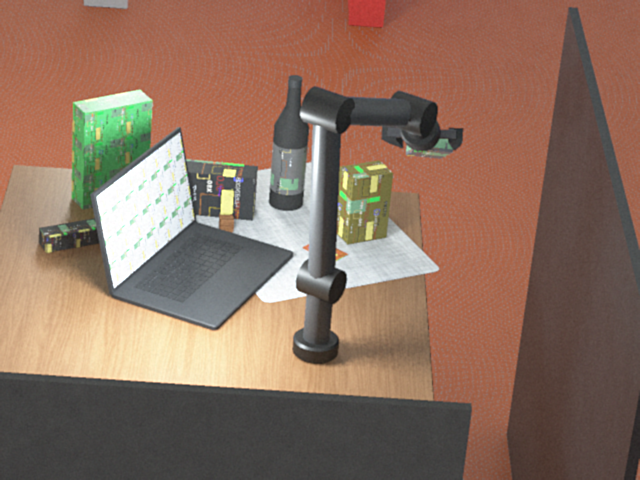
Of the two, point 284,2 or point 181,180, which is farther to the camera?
point 284,2

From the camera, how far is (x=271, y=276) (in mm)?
4269

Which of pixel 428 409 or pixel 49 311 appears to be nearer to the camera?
pixel 428 409

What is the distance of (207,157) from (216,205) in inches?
65.45

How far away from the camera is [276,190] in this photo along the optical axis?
4513 mm

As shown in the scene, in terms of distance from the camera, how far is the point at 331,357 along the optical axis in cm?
400.8

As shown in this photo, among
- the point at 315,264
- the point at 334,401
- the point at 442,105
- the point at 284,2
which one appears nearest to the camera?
the point at 334,401

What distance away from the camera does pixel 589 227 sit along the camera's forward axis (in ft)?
12.975

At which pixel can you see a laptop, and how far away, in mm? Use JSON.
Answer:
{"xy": [175, 245], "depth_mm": 4338}

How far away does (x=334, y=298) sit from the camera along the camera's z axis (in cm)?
394.9

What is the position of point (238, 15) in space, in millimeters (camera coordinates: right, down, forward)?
(-275, -758, 7043)

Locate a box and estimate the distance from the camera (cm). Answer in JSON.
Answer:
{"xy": [223, 188], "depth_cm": 444.5}

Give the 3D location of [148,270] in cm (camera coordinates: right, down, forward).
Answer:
(-34.9, 6.2, 424.0)

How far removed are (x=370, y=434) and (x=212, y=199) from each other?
3.906 ft

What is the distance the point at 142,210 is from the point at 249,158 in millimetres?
1914

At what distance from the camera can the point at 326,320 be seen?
13.062 ft

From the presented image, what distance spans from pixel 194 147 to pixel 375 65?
34.26 inches

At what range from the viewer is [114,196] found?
13.556ft

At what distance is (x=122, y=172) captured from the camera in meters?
4.154
